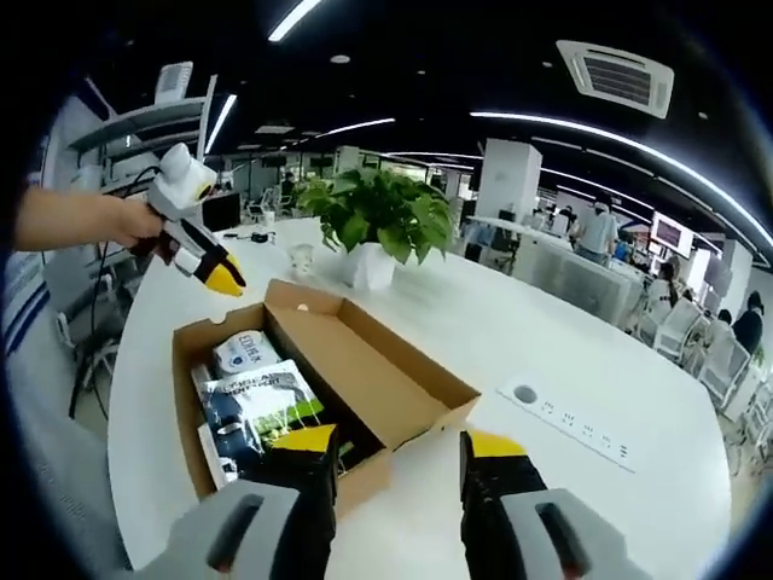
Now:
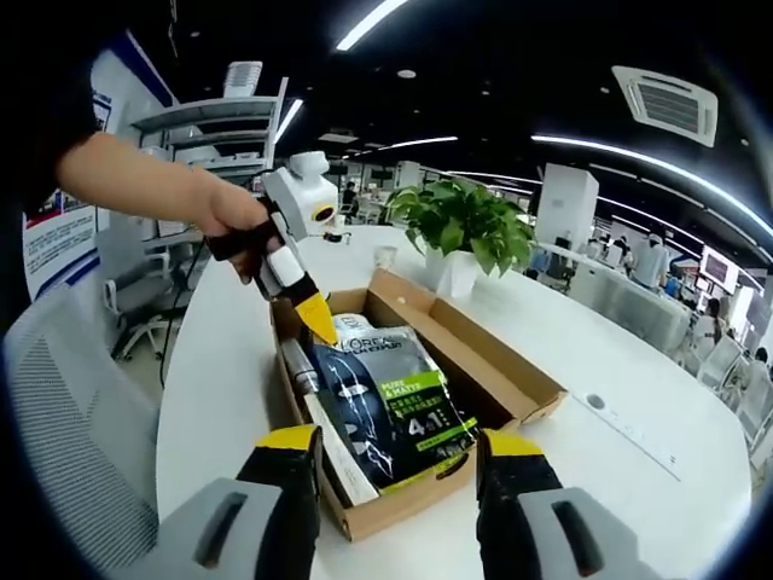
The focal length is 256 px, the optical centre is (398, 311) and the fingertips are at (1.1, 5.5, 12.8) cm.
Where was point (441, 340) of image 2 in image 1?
[344, 347]
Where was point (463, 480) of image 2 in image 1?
[359, 499]
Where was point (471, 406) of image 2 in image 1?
[347, 431]
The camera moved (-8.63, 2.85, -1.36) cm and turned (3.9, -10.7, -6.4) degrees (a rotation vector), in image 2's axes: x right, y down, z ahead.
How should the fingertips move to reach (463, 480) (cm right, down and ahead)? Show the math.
Match in image 1: (359, 499)
Lens distortion: too large to triangulate
Depth ≈ 18.3 cm
Right of the camera ≈ 5.7 cm
Down from the camera ≈ 14.8 cm
Offset = (right, down, depth) - fingertips = (5.7, 14.8, 18.3) - (1.1, 5.5, 12.8) = (4.6, 9.3, 5.5) cm
Between the fingers? no
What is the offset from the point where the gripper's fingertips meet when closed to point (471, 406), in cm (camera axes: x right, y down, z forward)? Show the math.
Match in image 1: (347, 431)
Lens distortion: too large to triangulate
Depth ≈ 22.3 cm
Right of the camera ≈ 7.0 cm
Down from the camera ≈ 9.0 cm
Offset = (right, down, depth) - fingertips = (7.0, 9.0, 22.3) - (1.1, 5.5, 12.8) = (5.9, 3.5, 9.5) cm
Between the fingers? no
